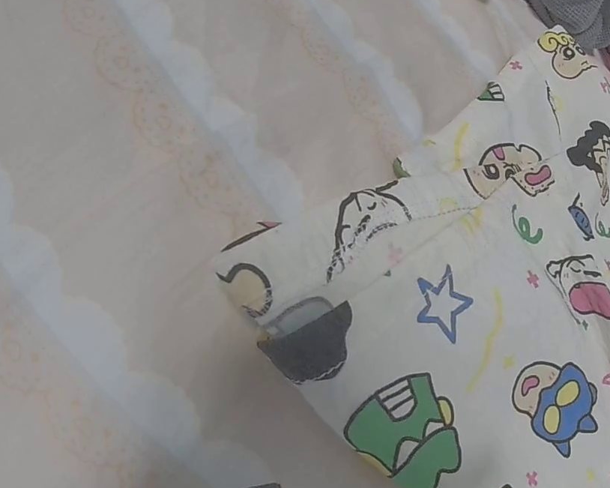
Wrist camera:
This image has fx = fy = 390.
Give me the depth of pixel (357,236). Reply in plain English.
From where the picture was taken, pixel (357,236) is about 12.7 centimeters away.
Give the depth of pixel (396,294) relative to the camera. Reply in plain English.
The camera depth at pixel (396,294) is 12.3 centimeters.
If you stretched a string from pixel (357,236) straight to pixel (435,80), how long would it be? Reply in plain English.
The distance separating pixel (357,236) and pixel (435,80) is roughly 11.6 centimeters.
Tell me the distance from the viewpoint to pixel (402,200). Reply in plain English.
Seen from the camera, pixel (402,200) lies at a depth of 14.1 centimeters.
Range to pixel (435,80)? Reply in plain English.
The distance from the camera to pixel (435,80) is 19.2 centimeters.
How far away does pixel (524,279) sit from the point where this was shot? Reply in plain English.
The camera is separated from pixel (524,279) by 14.2 centimeters.
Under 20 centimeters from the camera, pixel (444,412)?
Yes
